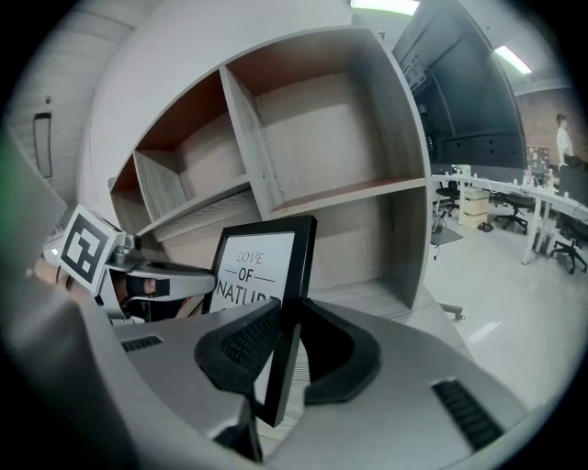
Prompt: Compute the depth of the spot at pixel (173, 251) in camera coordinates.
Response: 469 mm

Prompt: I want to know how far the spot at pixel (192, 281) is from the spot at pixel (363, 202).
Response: 344 mm

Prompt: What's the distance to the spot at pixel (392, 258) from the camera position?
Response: 317 mm

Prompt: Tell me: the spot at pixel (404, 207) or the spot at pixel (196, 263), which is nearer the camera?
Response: The spot at pixel (404, 207)

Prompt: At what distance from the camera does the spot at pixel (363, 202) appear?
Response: 296 mm

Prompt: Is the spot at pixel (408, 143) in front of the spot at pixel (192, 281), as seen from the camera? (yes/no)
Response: No

